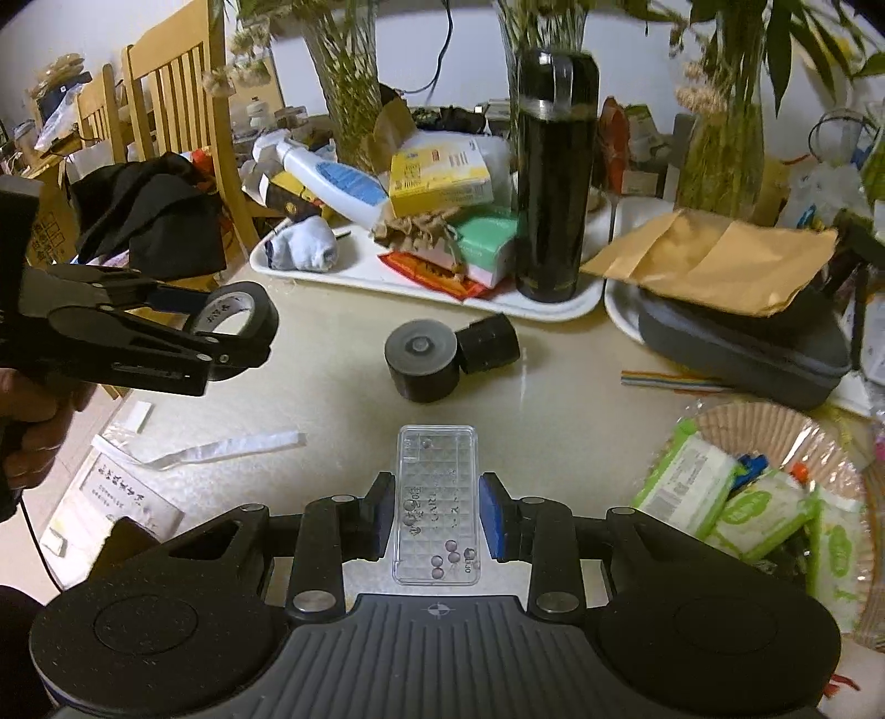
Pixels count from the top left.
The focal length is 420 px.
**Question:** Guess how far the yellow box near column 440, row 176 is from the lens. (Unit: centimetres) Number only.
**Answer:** 36.9

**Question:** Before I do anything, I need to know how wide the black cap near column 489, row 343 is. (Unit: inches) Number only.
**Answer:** 1.9

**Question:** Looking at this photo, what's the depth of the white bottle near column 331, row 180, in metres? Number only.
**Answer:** 0.466

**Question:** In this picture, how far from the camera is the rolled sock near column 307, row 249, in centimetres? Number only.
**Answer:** 44.2

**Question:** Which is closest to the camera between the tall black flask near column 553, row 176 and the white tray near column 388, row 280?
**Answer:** tall black flask

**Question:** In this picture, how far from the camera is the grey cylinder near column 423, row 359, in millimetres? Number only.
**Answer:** 319

